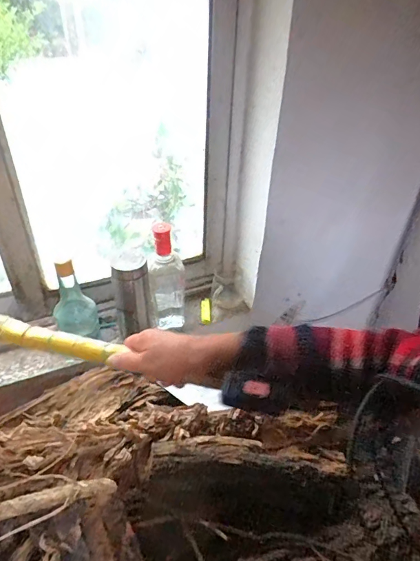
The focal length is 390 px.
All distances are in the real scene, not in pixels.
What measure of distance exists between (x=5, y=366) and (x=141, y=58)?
1062mm

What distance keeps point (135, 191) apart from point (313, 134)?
1.989ft

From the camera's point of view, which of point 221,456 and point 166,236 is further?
point 166,236

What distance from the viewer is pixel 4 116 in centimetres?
144.4

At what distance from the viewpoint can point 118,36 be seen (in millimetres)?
1307

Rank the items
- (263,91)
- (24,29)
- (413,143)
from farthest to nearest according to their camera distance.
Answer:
(24,29)
(413,143)
(263,91)

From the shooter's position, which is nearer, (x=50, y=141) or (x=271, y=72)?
(x=271, y=72)

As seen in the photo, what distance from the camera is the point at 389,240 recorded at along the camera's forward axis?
0.918m

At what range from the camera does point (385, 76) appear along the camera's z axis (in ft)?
1.846

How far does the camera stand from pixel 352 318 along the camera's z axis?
1.021 meters

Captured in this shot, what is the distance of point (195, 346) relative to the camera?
1.428 feet

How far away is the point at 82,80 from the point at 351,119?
117.5 centimetres

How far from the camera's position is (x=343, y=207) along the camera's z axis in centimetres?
83.9

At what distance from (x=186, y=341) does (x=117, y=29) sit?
1.290m

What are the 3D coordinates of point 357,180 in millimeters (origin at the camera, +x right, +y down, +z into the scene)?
(300, -204, 785)

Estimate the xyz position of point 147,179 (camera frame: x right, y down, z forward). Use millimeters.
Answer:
(-182, -291, 1116)

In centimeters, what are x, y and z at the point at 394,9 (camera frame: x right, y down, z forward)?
(20.0, -29.5, 42.0)

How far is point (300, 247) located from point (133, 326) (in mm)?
410

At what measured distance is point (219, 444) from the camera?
57.5cm

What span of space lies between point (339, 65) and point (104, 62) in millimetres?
1099

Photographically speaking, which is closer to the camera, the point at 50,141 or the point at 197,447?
the point at 197,447

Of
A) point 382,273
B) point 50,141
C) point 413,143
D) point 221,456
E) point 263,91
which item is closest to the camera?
point 221,456

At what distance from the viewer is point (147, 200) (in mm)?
1128
